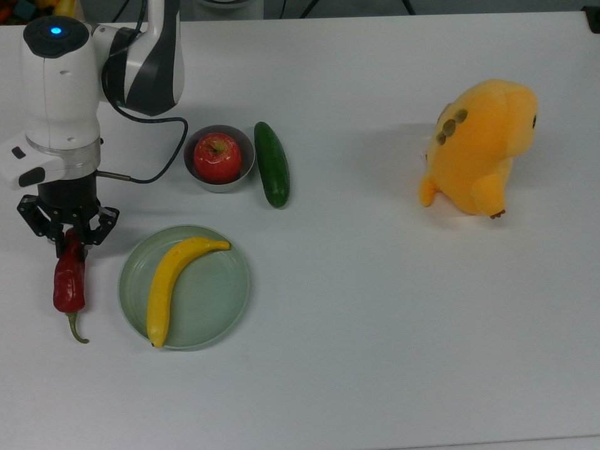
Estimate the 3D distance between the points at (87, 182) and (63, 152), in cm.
6.8
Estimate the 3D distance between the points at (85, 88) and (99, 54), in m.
0.075
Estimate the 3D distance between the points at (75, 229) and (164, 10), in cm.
32.4
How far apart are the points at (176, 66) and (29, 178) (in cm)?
22.7
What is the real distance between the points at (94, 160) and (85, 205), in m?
0.086
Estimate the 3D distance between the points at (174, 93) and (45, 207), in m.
0.243
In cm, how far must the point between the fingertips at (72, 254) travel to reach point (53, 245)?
3.4
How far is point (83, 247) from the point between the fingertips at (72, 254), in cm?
3.4
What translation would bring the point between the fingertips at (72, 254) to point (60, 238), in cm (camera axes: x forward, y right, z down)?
-2.8, -0.7, -2.6
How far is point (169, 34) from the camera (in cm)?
69.2
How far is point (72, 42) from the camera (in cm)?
60.5
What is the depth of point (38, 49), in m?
0.595
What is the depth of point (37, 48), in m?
0.595
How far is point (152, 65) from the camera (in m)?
0.687
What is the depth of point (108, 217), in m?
0.787
